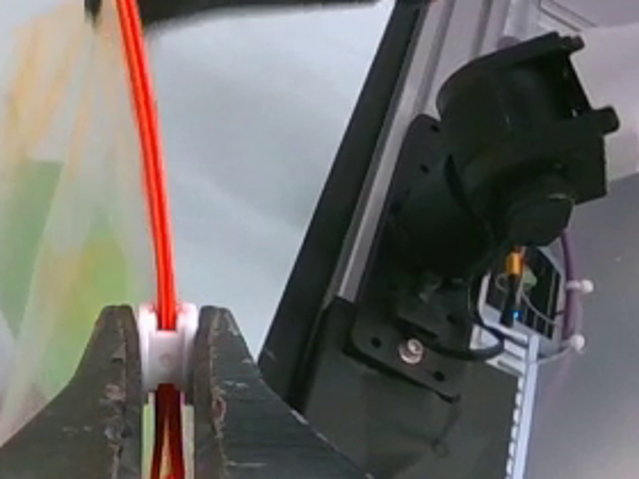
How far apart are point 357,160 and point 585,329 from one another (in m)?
0.178

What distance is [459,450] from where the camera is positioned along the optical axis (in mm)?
498

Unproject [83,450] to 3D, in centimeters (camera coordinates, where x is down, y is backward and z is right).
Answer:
(2.1, -8.6, -2.3)

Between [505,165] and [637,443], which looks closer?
[505,165]

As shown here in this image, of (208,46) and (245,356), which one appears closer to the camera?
(245,356)

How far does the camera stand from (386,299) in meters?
0.524

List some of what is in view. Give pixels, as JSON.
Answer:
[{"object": "zipper", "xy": [142, 87]}]

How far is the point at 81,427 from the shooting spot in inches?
3.64

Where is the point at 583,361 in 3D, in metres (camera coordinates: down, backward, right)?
(0.075, -0.577, 0.159)

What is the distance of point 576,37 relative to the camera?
0.463 m

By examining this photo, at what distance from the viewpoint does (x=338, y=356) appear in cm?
49.8

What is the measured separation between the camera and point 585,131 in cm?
43.9

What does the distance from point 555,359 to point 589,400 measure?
30mm

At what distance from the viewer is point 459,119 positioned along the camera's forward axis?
1.567ft

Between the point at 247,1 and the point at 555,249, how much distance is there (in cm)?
45.6

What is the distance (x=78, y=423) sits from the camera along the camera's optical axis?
9.3 centimetres

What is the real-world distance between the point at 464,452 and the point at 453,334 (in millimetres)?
68

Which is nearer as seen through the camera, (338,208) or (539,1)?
(338,208)
